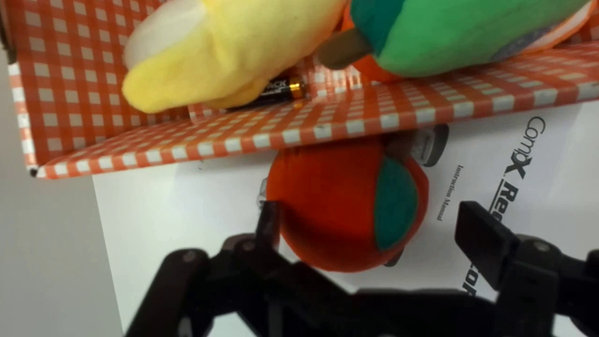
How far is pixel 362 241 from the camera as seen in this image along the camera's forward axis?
0.14 metres

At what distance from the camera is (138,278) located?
262 millimetres

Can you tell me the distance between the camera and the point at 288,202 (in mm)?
154

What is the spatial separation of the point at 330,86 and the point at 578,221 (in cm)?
15.6

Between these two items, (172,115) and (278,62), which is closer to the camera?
(278,62)

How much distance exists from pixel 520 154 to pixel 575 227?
50 millimetres

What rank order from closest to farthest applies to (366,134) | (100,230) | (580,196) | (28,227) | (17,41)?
1. (366,134)
2. (17,41)
3. (580,196)
4. (28,227)
5. (100,230)

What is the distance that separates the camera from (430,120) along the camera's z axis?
99 millimetres

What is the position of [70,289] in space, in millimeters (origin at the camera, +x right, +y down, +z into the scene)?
(-154, 81, 230)

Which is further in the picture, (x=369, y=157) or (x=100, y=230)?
(x=100, y=230)

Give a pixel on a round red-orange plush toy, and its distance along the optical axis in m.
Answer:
(327, 201), 0.144 m

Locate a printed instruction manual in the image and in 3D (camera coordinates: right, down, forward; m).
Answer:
(468,154), at (0.096, -0.008, 0.198)

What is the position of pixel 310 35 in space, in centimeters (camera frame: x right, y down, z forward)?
(0.5, -6.3, 16.2)

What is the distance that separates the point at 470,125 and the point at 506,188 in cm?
4.1

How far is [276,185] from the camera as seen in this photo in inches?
6.31

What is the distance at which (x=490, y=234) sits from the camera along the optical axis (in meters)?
0.13

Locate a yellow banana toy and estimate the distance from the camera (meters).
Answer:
[224, 52], 0.148 meters

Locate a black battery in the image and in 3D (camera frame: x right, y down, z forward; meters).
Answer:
(279,91), at (-0.012, -0.042, 0.189)

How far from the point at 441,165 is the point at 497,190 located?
3.4 cm

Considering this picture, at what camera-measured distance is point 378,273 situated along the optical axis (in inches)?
8.58

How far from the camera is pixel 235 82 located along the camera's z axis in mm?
155
